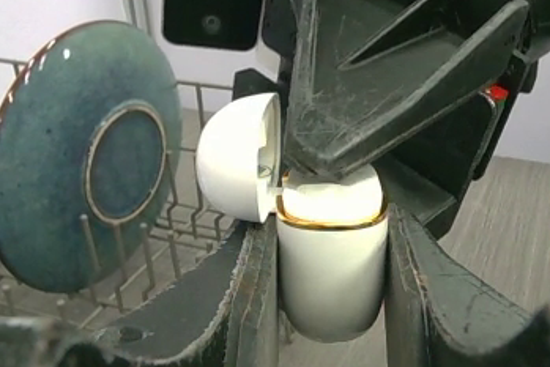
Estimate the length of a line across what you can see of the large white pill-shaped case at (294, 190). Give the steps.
Actual size ~ 5.1 cm
Edges: (234, 101), (377, 313)
Apparent size = sqrt((377 - 234)**2 + (313 - 101)**2) = 256 px
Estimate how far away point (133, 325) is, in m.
0.08
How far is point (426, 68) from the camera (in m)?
0.16
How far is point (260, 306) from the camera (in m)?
0.09
